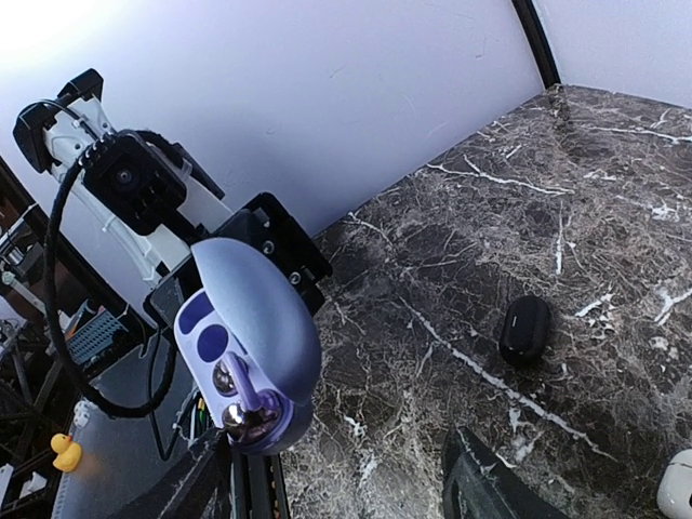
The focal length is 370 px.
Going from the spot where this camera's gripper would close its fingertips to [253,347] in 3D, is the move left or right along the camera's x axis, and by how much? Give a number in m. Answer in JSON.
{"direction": "left", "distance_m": 0.020}

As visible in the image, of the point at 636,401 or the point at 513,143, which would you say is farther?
the point at 513,143

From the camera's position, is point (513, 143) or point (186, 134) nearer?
point (513, 143)

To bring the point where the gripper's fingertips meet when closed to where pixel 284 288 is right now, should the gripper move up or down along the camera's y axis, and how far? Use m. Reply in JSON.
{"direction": "up", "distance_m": 0.045}

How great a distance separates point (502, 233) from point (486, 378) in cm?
18.5

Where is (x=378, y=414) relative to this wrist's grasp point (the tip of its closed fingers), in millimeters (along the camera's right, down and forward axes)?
(38, 84, 213)

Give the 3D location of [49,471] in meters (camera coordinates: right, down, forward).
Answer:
(-0.570, 0.420, 0.499)

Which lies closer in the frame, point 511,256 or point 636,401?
point 636,401

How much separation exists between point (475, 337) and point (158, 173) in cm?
28.3

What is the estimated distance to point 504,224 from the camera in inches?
15.80

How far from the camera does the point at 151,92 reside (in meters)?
0.516

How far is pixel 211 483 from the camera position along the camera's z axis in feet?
0.253

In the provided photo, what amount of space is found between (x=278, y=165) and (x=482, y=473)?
0.608m

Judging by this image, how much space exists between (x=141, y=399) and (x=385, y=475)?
453 millimetres

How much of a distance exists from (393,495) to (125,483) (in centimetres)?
37.5

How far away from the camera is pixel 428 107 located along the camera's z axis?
0.635 meters

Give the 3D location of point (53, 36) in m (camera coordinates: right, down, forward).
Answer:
(-0.476, -0.378, 0.418)

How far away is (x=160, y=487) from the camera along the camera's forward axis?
62 mm

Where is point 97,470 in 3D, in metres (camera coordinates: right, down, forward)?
(-0.372, 0.329, 0.432)

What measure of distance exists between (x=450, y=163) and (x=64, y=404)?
11.733ft

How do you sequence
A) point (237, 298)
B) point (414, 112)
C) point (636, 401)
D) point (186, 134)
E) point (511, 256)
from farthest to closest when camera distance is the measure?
point (414, 112)
point (186, 134)
point (511, 256)
point (636, 401)
point (237, 298)

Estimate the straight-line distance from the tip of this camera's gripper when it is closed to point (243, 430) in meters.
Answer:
0.026

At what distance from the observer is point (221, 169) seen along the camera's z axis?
0.601 metres

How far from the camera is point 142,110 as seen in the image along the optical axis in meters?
0.524

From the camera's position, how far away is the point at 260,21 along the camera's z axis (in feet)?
1.666

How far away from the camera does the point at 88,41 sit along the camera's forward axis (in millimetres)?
445

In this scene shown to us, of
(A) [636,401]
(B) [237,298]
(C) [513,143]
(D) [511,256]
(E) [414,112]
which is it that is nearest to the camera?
(B) [237,298]
